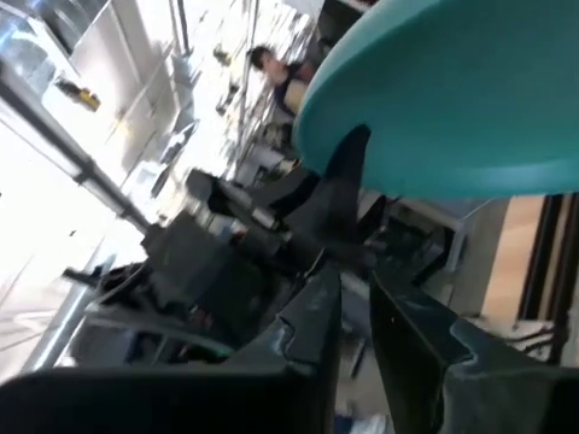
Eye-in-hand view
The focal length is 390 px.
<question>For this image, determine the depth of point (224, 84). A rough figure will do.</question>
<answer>531cm.</answer>
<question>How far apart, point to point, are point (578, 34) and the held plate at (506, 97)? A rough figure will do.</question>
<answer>5cm.</answer>
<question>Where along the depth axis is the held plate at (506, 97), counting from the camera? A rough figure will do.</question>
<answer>17cm.</answer>
